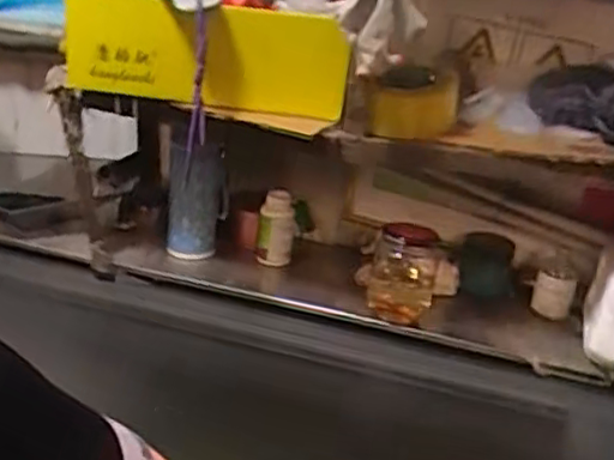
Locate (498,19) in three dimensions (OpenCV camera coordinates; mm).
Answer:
(252, -277, 1001)

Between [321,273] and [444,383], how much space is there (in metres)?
0.273

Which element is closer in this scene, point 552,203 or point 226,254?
point 552,203

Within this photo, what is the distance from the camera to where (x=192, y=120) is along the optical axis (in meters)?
0.867

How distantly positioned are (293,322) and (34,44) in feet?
1.971

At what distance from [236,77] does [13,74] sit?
547 mm

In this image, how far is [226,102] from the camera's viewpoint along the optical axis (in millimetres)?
906

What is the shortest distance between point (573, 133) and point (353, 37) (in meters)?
0.303

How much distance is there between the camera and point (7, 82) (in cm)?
122.6

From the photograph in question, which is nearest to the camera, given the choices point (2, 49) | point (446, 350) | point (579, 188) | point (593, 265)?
point (579, 188)

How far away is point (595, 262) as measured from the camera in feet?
3.536

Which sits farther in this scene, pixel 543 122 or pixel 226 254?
pixel 226 254

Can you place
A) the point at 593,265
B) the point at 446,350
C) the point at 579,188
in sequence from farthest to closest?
the point at 593,265 → the point at 446,350 → the point at 579,188

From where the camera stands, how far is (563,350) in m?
0.973

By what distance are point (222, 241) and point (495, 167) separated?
45.5 cm

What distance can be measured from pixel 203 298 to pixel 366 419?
31.1cm

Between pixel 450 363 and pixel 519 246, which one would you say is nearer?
pixel 450 363

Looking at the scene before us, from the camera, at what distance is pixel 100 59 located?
0.856 m

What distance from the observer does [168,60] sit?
80.1 centimetres

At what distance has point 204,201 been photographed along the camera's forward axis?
1091 mm

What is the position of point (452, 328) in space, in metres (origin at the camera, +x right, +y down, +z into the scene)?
(0.193, 0.132, 1.008)

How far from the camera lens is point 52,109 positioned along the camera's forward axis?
3.928ft

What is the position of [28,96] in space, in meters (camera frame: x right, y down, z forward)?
(-0.461, -0.221, 1.224)
